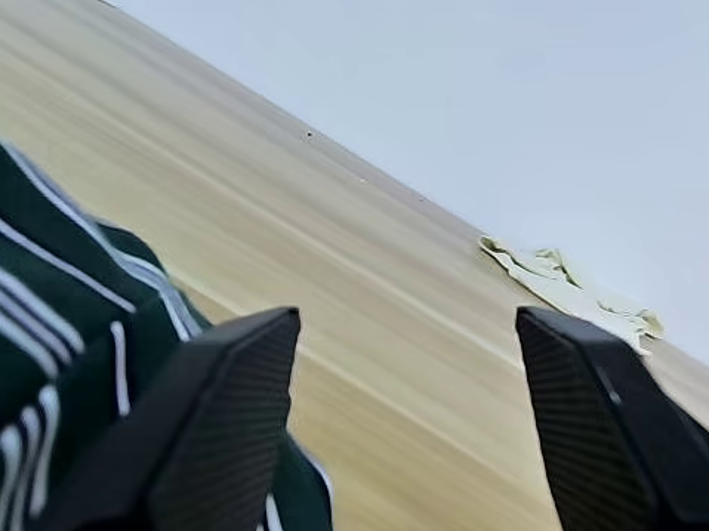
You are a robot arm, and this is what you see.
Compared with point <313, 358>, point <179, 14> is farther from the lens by 36.2cm.
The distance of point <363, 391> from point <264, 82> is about 48.7cm.
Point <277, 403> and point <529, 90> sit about 53.0cm from each other.
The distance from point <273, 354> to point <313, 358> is 12.3cm.
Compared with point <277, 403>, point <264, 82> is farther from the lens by 48.7cm.
